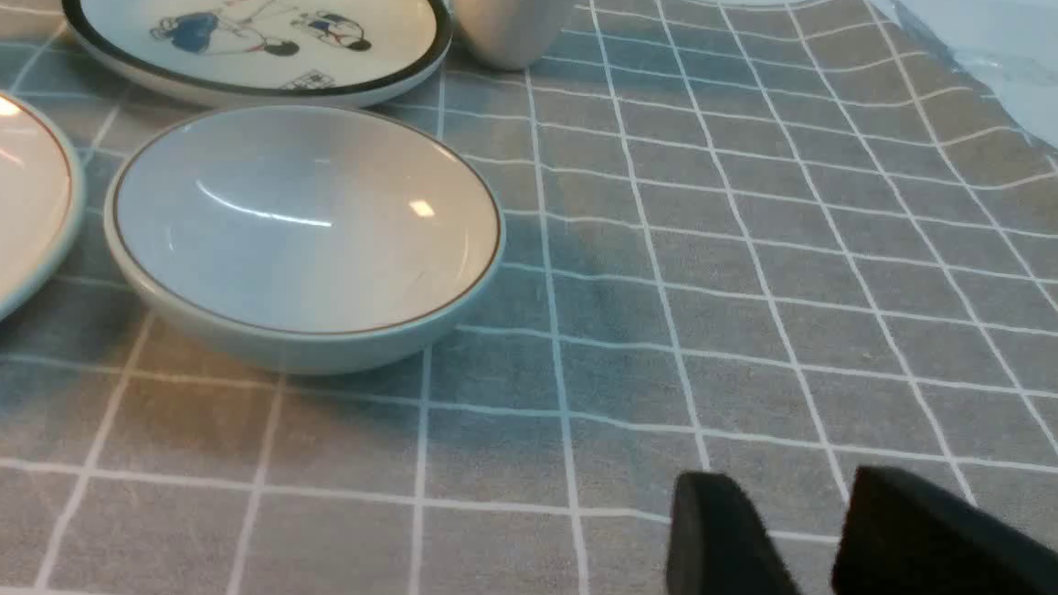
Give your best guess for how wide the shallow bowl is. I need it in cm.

roughly 12.5 centimeters

